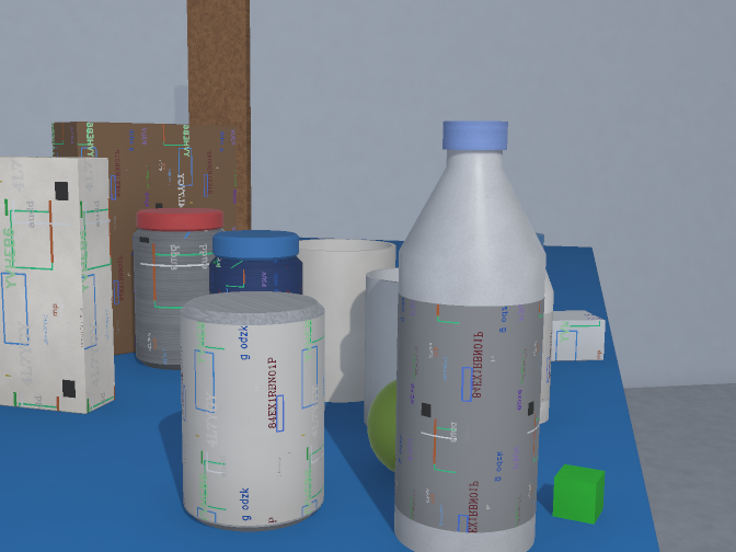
**Estimate depth: the box near [46, 282].
[A] 625 millimetres
[B] 1279 millimetres
[C] 2618 millimetres**
[A] 625 millimetres

**Estimate depth: the bottle near [469, 357].
[A] 401 millimetres
[B] 265 millimetres**
[A] 401 millimetres

**Estimate depth: the can near [252, 409].
[A] 803 millimetres
[B] 232 millimetres
[C] 431 millimetres
[D] 124 millimetres**
[C] 431 millimetres

**Estimate depth: the jar near [169, 276].
[A] 743 millimetres
[B] 1611 millimetres**
[A] 743 millimetres

**Estimate depth: the spot at [498, 527].
[A] 414 millimetres
[B] 200 millimetres**
[A] 414 millimetres

